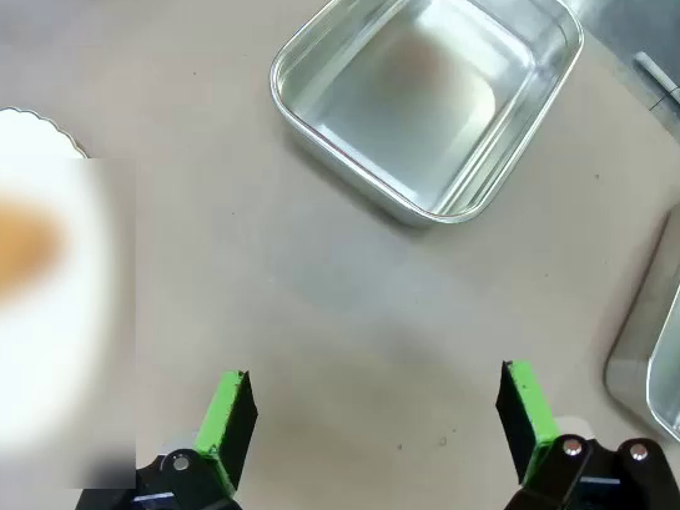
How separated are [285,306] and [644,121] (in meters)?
0.304

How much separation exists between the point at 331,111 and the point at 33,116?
0.192 meters

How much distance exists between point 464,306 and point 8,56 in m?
0.365

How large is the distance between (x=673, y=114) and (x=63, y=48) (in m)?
1.820

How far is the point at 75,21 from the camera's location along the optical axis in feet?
0.833

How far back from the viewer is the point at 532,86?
263mm

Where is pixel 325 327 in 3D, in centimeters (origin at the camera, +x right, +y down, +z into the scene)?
(-0.8, 4.0, 24.6)

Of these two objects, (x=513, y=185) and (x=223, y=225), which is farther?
(x=513, y=185)

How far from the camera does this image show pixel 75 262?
0.737 feet

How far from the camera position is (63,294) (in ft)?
0.730

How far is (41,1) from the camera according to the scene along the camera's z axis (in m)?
0.253

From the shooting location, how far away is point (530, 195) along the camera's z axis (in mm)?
269

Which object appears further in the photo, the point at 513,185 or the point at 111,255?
the point at 513,185

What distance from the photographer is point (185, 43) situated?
0.260m

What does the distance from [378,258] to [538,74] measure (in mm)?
165

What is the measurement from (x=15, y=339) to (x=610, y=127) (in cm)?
42.6

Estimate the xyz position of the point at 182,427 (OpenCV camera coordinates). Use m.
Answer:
(-0.089, 0.097, 0.231)

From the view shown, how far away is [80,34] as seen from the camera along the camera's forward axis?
25.3 centimetres

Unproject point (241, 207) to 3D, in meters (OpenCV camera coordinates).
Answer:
(-0.056, -0.027, 0.250)

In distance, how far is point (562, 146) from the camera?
0.906 feet

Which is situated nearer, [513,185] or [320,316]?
[320,316]
